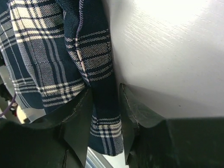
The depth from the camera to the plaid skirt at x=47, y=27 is 13.5cm.
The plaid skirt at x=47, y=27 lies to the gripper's left.
